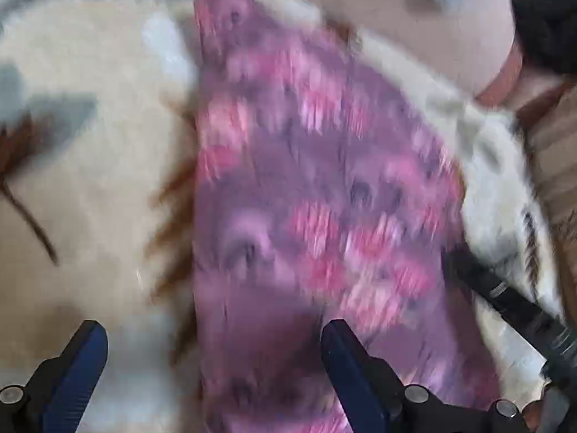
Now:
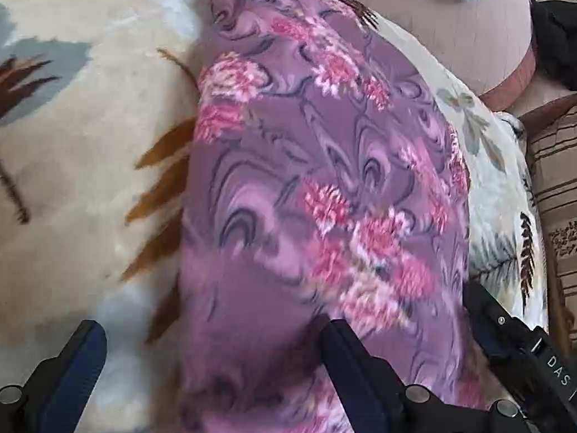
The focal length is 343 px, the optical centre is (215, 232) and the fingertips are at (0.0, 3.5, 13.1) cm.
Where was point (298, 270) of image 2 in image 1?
[295, 287]
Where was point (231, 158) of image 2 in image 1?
[230, 195]
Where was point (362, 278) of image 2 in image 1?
[359, 286]
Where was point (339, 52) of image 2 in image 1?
[321, 87]
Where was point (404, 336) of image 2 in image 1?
[407, 333]
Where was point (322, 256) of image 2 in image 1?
[317, 273]
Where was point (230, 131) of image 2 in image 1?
[227, 172]
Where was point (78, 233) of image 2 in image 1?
[103, 268]
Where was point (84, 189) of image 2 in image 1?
[104, 228]
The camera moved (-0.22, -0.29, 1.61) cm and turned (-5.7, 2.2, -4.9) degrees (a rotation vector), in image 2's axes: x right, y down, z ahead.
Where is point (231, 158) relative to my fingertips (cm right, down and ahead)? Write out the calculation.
Match in image 1: (230, 195)
Lens distortion: small
With the camera's turn undone = (230, 195) rotated by (5.7, -2.2, 4.9) degrees = (222, 161)
Disparity in x = 222 - 231 = -9 px, too small to triangulate
Estimated depth ≈ 11.7 cm
Right of the camera = (x - centre x) · depth / focal length = (231 - 215) · 11.7 / 343 = 0.5 cm
Down from the camera = (y - centre y) · depth / focal length = (158 - 232) · 11.7 / 343 = -2.5 cm
Offset = (right, down, depth) - fingertips = (0.5, -2.5, 11.7) - (0.0, 3.5, 13.1) = (0.5, -6.0, -1.4) cm
Would the fingertips close on that exact spot? no
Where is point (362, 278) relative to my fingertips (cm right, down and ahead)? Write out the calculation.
Match in image 1: (359, 286)
Lens distortion: small
With the camera's turn undone = (359, 286) rotated by (5.7, -2.2, 4.9) degrees = (339, 262)
Disparity in x = 339 - 362 = -23 px
Pixels from centre = 339 - 215 = 124 px
Depth = (focal length · move right - pixels from centre · move ahead) / disparity = (343 · (-0.22) - 124 · 1.61) / (-23) = (-75.46 - 199.64) / (-23) = -275.1 / (-23) = 12.0 cm
Right of the camera ≈ 5.5 cm
Down from the camera ≈ 1.7 cm
Offset = (right, down, depth) - fingertips = (5.5, 1.7, 12.0) - (0.0, 3.5, 13.1) = (5.5, -1.8, -1.1) cm
Would the fingertips close on that exact spot? no
